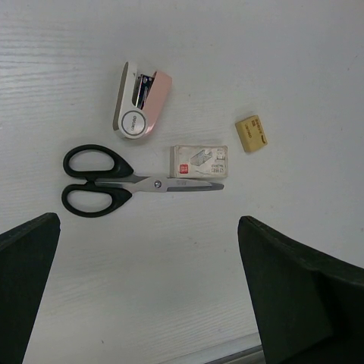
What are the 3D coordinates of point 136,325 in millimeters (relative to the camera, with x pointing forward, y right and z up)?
(289, -45, -143)

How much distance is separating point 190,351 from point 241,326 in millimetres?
64

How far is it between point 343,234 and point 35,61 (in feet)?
1.255

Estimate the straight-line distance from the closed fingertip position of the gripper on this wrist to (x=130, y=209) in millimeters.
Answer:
131

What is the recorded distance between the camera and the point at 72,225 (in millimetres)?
258

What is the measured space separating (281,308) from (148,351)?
0.246 meters

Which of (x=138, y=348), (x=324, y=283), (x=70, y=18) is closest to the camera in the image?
(x=324, y=283)

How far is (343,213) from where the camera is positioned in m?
0.372

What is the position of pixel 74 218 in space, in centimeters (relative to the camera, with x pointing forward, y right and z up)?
(25.7, -9.7, -3.3)

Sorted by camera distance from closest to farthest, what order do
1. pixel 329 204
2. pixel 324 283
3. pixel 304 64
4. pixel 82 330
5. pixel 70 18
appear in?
pixel 324 283 → pixel 70 18 → pixel 82 330 → pixel 304 64 → pixel 329 204

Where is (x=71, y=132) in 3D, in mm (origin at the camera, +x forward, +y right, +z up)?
(250, -96, 43)

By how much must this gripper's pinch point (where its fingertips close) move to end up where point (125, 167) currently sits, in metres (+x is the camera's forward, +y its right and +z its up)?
(0.116, -0.033, 0.032)

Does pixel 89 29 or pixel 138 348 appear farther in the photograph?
pixel 138 348

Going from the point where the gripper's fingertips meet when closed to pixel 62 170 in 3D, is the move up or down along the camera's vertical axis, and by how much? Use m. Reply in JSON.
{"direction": "up", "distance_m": 0.030}

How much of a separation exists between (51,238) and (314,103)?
12.34 inches

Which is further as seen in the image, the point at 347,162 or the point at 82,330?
the point at 347,162

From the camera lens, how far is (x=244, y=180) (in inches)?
12.50

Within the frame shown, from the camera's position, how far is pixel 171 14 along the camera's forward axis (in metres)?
0.274

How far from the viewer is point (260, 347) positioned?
350 millimetres

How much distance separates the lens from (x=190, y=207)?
29.8 centimetres

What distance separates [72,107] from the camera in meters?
0.249

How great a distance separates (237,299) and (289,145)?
17.9cm

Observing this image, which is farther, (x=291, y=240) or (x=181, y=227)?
(x=181, y=227)

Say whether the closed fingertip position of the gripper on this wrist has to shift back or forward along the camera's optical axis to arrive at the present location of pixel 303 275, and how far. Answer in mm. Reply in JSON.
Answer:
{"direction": "back", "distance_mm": 63}

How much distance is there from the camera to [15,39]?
0.229 meters

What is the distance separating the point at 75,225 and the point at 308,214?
25.8 centimetres

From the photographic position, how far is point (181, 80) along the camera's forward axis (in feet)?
0.928
